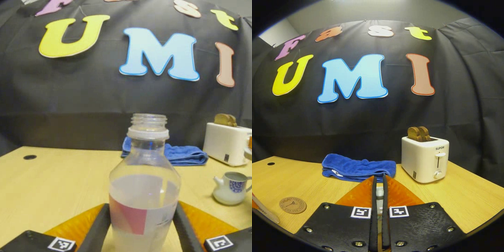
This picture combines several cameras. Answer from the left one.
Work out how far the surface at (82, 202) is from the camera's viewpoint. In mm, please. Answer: 260 mm.
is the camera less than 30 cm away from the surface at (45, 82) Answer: No
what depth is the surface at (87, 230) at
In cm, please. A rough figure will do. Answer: Approximately 8 cm.
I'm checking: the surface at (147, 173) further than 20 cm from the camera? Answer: No
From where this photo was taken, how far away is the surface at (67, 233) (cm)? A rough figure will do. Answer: Approximately 7 cm.
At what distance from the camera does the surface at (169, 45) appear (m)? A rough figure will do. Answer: The surface at (169, 45) sits about 0.59 m away.
